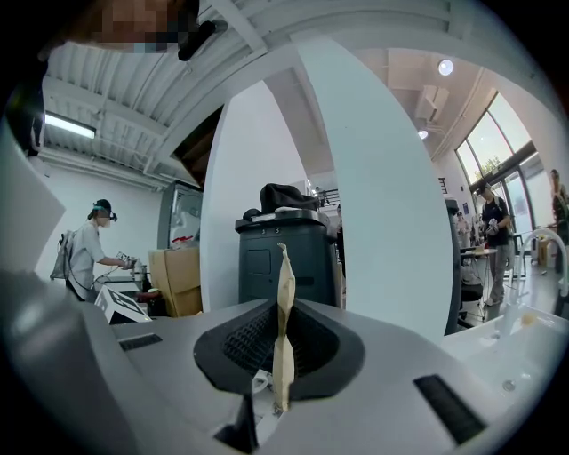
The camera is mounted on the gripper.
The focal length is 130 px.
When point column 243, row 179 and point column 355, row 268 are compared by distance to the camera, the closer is point column 355, row 268.
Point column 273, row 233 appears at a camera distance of 66 centimeters.
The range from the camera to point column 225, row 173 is 91 centimeters.
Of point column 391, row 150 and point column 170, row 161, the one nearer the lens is point column 391, row 150.
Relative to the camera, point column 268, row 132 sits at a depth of 157 centimeters.
